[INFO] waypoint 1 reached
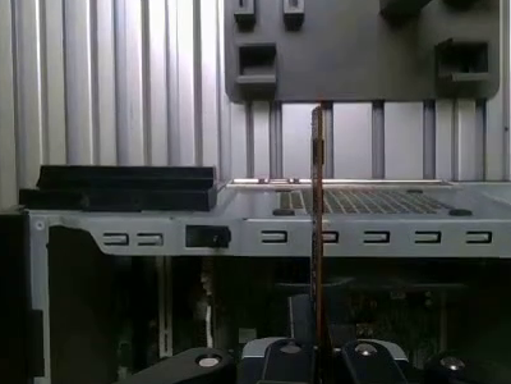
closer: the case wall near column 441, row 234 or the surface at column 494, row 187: case wall near column 441, row 234
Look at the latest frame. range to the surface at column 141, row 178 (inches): 9.9
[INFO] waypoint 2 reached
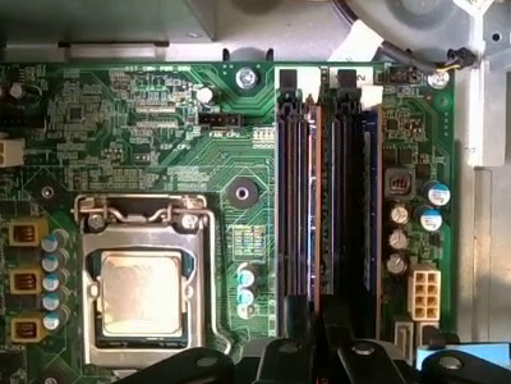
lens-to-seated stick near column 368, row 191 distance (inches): 6.7
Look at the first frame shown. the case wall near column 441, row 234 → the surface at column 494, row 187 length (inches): 7.2
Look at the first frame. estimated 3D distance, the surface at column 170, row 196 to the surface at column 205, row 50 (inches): 7.0
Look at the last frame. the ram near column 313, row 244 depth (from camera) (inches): 6.5
